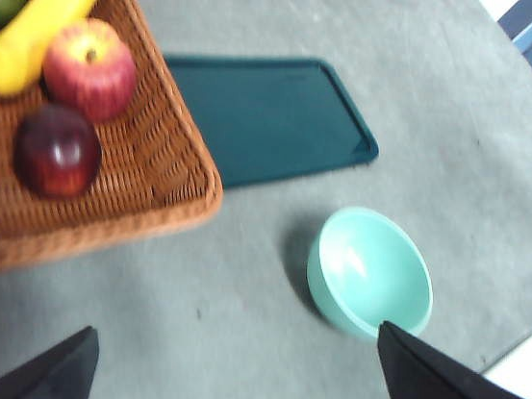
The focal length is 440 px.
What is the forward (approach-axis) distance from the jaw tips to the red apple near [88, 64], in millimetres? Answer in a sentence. That'd be 244 millimetres.
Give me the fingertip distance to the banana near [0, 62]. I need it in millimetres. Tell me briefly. roughly 281 millimetres
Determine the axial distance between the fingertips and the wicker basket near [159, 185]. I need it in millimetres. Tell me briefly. Looks like 259 millimetres.
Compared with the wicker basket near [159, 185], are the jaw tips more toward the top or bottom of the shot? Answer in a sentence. The jaw tips are nearer the bottom of the shot than the wicker basket near [159, 185].
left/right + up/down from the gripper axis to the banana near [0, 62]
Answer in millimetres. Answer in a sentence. Move the gripper 164 millimetres left and 74 millimetres up.
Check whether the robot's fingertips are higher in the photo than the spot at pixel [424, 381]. Yes.
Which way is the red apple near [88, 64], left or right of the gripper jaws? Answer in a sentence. It's left for the red apple near [88, 64].
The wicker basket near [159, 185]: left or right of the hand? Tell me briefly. Confirmed: left.
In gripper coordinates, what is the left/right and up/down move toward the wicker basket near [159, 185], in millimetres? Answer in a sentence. It's 70 millimetres left and 23 millimetres down.
